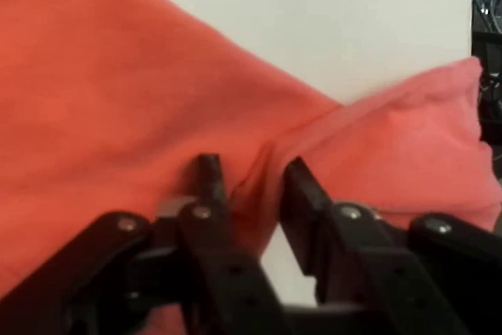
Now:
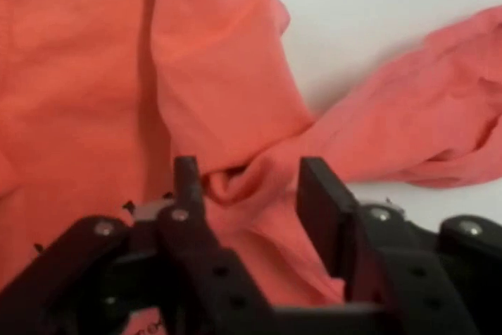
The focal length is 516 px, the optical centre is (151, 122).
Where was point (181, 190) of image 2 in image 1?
on the gripper
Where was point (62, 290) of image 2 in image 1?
on the gripper
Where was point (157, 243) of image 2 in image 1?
on the gripper
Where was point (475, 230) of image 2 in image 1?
on the gripper
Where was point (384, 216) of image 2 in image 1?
on the gripper
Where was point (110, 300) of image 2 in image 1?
on the gripper
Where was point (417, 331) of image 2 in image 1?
on the gripper
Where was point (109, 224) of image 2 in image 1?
on the gripper
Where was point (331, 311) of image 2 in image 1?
on the gripper
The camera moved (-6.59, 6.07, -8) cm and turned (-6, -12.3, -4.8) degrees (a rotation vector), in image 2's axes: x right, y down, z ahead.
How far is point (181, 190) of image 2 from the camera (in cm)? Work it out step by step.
Same point in image 1: it moves with the camera, so can't triangulate
Depth by eye ≈ 14.2 cm
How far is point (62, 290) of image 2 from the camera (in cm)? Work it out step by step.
Same point in image 1: it moves with the camera, so can't triangulate
Depth by eye ≈ 9.8 cm
